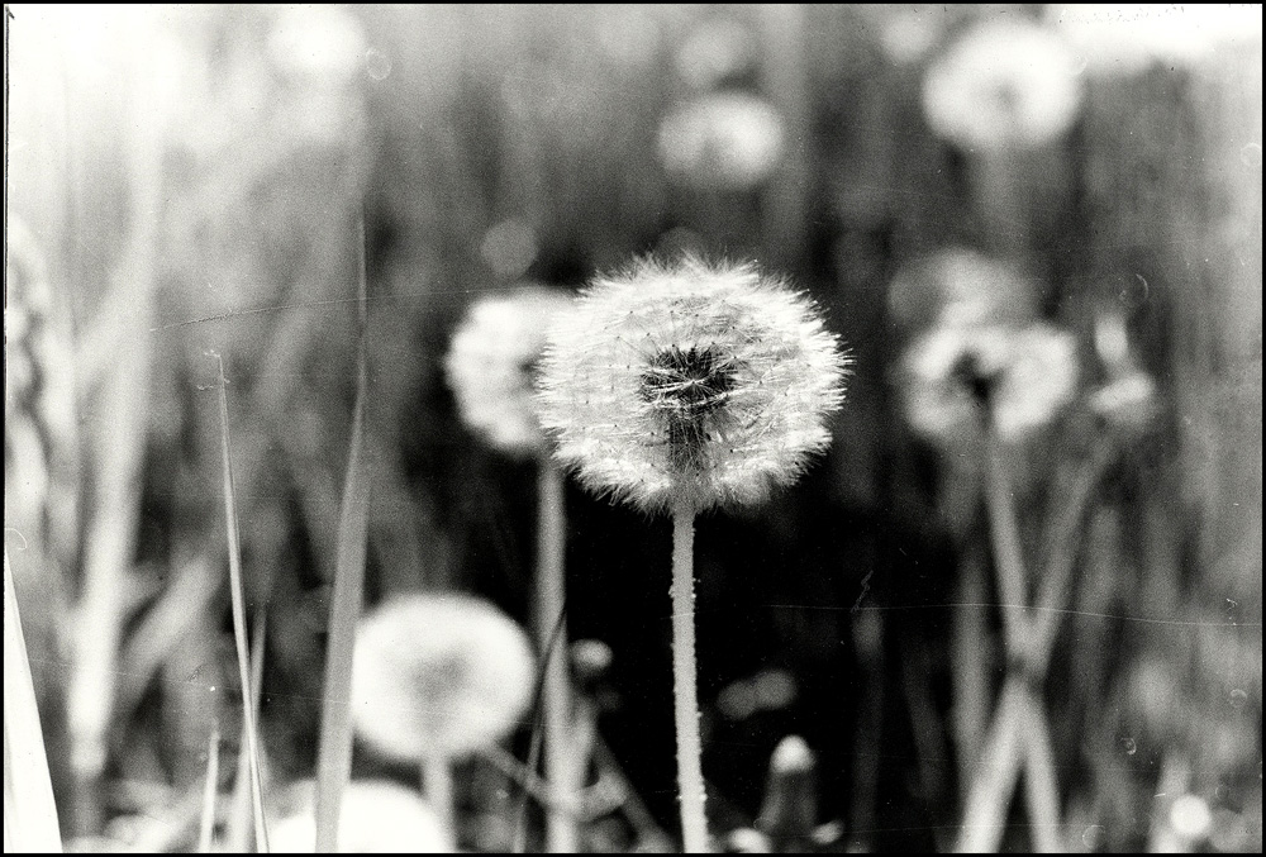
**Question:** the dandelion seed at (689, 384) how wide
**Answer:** approximately 48 mm

